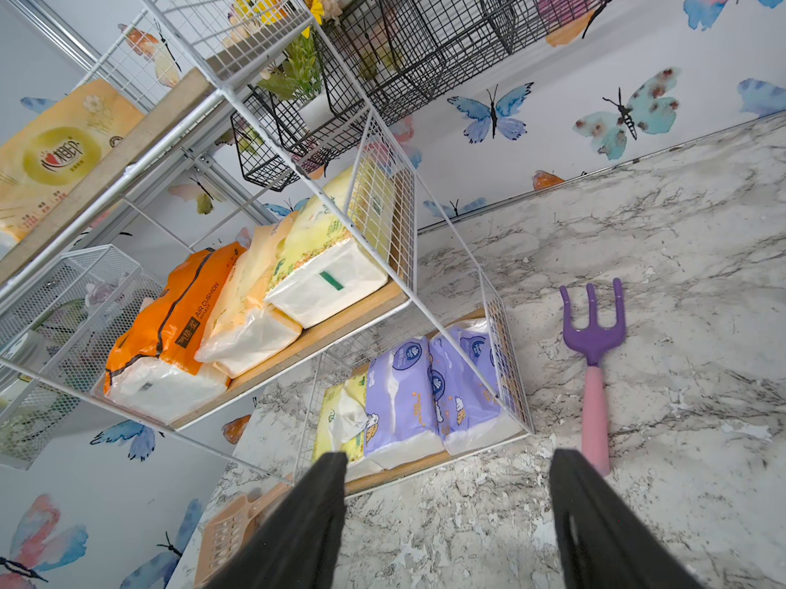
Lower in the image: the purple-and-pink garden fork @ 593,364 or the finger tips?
In the image, the finger tips appear lower than the purple-and-pink garden fork @ 593,364.
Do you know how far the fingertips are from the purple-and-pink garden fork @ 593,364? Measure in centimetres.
35.4 centimetres from the fingertips.
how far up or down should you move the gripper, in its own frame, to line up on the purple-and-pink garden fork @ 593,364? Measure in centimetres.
Move the gripper 17.5 centimetres down.
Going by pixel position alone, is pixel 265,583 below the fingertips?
Yes.
